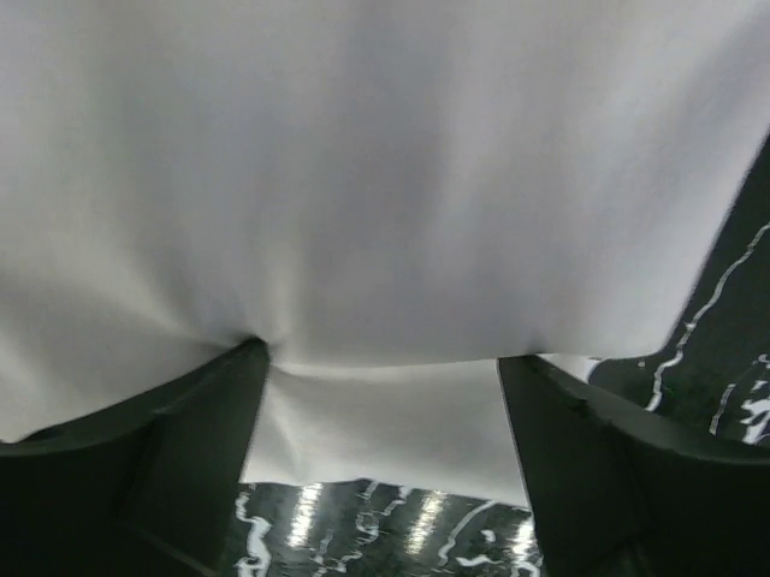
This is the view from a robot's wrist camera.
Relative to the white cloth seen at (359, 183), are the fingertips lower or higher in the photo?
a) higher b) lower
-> b) lower
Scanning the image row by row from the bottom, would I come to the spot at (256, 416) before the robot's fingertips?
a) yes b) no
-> a) yes
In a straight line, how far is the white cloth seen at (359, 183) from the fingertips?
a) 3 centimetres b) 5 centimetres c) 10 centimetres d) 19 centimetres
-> b) 5 centimetres
